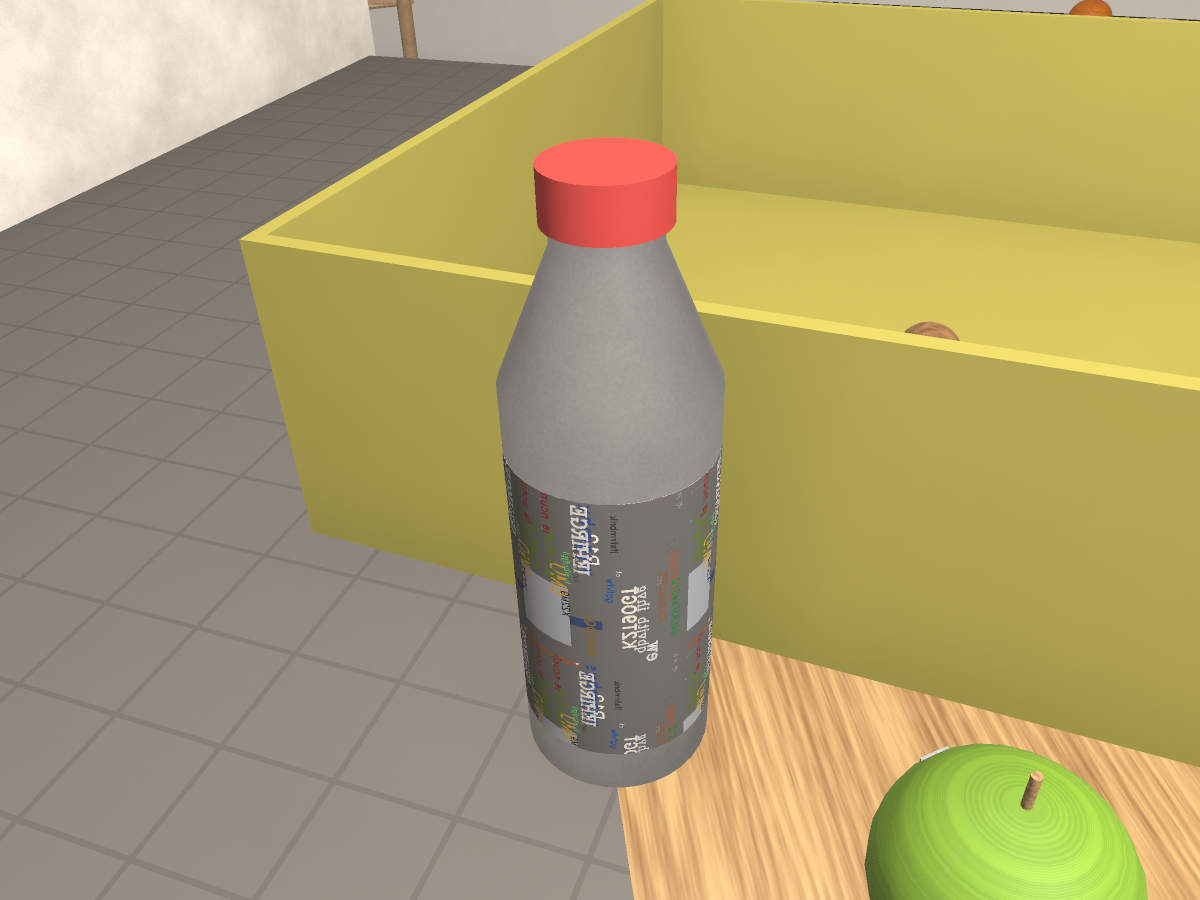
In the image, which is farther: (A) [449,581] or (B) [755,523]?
(A) [449,581]

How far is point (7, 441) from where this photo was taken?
438 mm

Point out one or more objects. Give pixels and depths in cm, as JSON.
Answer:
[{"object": "bottle", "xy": [612, 470], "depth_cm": 21.8}]

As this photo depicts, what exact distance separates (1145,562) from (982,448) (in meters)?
0.05

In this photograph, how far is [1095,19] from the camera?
528 mm

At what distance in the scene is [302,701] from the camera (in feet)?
1.02

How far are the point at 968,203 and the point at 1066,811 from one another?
0.47 meters

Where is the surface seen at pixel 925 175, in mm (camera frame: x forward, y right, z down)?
(606, 200, -169)

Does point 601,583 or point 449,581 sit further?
point 449,581

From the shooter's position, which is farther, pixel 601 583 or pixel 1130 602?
pixel 1130 602

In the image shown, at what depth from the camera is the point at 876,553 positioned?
28.5cm

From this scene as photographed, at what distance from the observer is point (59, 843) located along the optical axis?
0.27m

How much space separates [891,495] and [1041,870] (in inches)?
4.02

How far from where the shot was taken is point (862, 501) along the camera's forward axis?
27.7cm

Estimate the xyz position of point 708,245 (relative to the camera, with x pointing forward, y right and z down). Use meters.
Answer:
(0.585, 0.064, -0.121)

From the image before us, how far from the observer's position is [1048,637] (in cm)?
27.8

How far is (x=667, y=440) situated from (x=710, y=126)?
47.5 centimetres

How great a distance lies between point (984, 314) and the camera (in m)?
0.51
